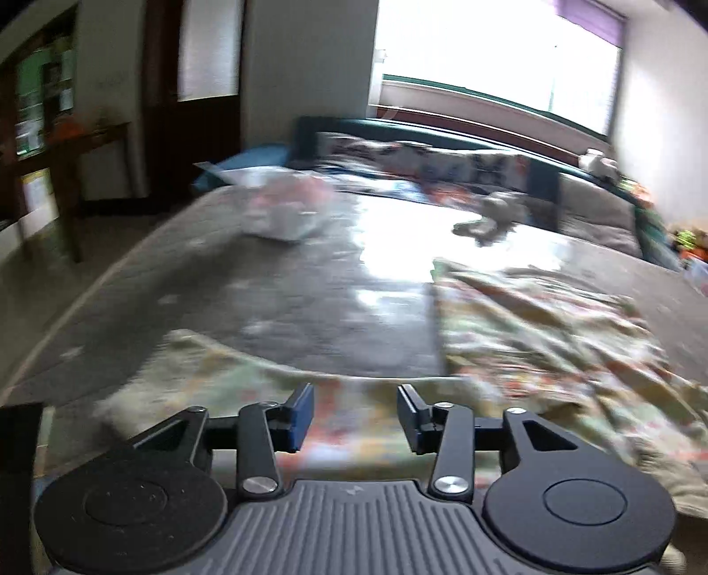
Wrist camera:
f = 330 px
> Need to know if the spot at pixel <573, 334> is further from the camera than the spot at pixel <304, 33>. Reply YES or NO.
NO
> Depth estimate for the spot at pixel <82, 326>, please. A rough figure will do.
239 mm
> how far away is the spot at pixel <168, 381> from the camera in this shot
A rough figure will do.
204 mm
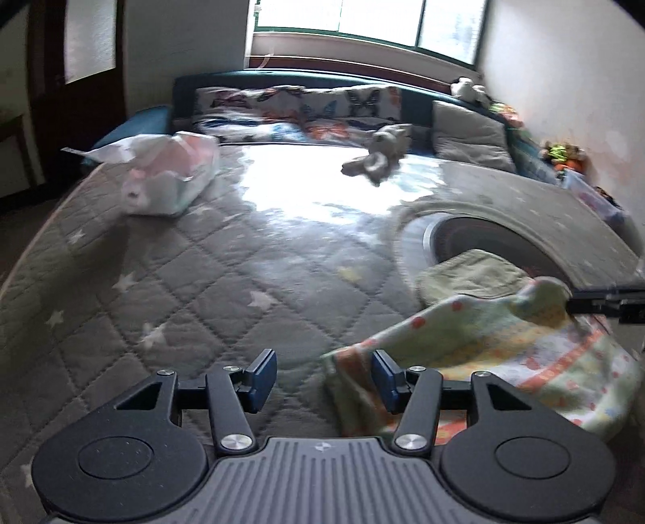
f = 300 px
> Need to know if the spot at pixel <177, 186> is further from the camera than the spot at pixel <209, 54>. Reply YES or NO.
NO
> Depth estimate for the spot at pixel <407, 223>, please. A rough figure will do.
385 mm
> how far away is the spot at pixel <243, 106> from the camera in this shot
A rough figure will do.
1330 mm
